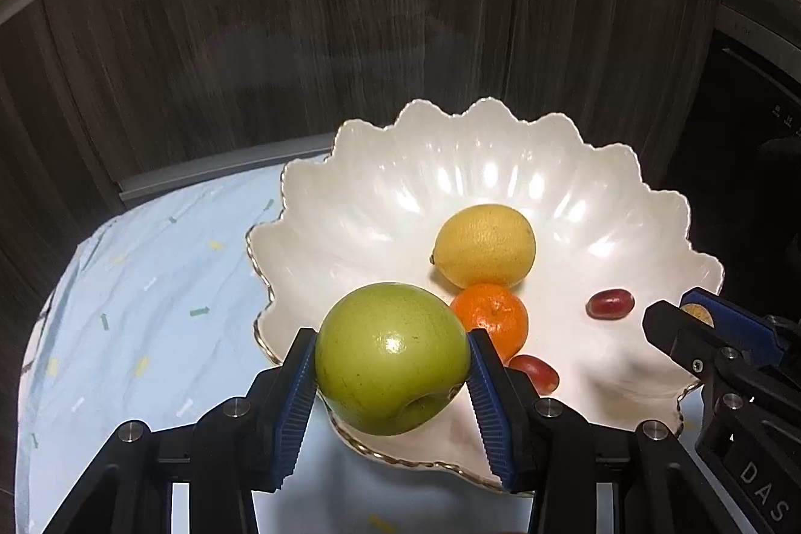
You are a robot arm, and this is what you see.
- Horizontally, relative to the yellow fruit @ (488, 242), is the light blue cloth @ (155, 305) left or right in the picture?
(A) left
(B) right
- A
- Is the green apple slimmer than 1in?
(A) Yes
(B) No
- B
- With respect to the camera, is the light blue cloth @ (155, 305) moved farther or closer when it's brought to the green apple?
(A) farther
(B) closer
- B
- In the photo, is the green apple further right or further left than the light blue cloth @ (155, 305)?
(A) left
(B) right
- B
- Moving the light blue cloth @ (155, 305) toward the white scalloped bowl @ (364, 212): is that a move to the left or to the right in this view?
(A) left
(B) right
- B
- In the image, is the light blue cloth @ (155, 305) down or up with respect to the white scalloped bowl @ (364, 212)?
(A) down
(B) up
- A
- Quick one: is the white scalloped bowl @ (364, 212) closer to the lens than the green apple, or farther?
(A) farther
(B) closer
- A
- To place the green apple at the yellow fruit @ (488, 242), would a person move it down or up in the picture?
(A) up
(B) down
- A
